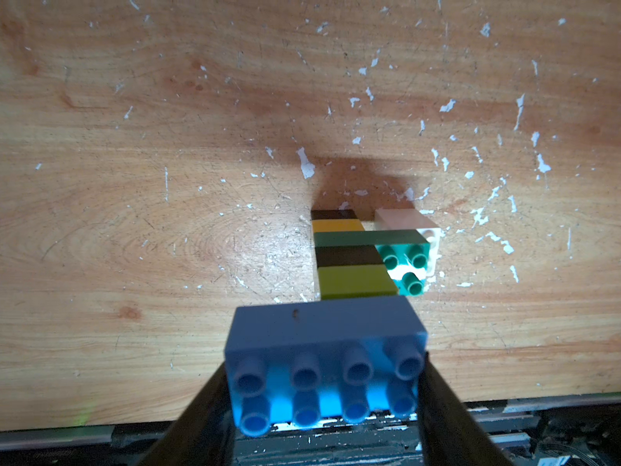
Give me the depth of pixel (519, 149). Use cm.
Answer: approximately 17.9 cm
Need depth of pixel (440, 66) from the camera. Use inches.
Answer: approximately 6.2 in
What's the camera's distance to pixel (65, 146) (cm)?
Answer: approximately 16.6 cm
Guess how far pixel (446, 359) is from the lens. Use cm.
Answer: approximately 25.0 cm
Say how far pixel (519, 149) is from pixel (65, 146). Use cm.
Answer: approximately 30.1 cm
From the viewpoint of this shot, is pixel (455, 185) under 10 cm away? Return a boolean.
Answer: false
